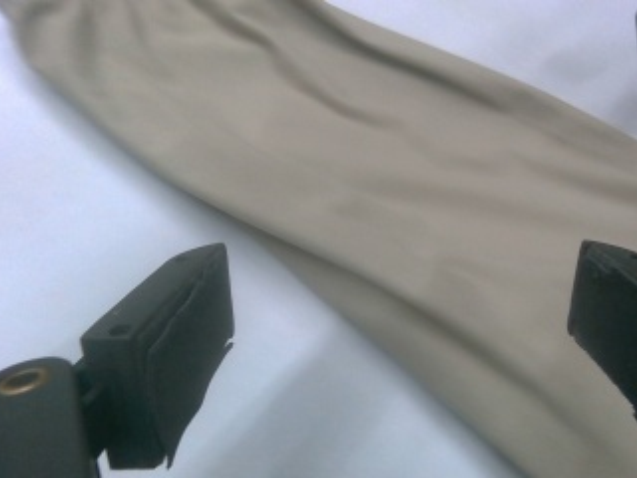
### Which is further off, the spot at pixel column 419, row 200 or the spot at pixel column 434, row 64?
spot at pixel column 434, row 64

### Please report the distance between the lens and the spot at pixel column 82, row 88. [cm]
21.0

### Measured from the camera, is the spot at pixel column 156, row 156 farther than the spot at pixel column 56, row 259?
Yes

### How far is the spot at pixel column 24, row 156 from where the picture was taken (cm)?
18.5

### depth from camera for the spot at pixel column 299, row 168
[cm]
18.3

